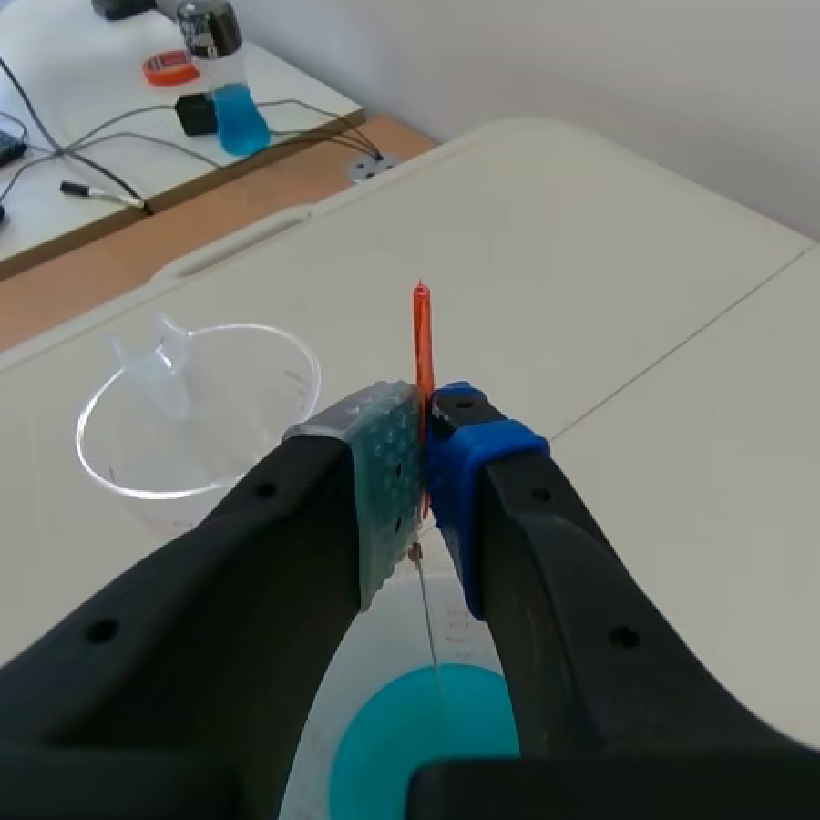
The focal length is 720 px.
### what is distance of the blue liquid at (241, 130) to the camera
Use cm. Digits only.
98.6

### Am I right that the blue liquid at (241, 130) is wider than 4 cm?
Yep

